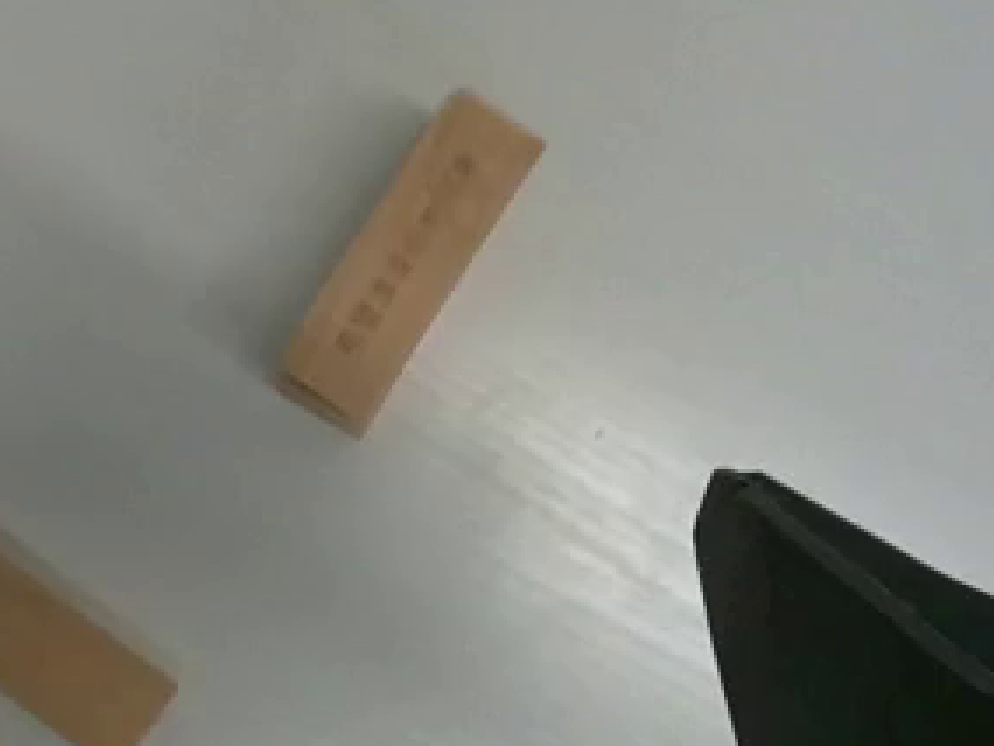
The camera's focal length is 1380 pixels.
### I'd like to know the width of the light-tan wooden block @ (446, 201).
24 mm

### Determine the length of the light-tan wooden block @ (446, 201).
77 mm

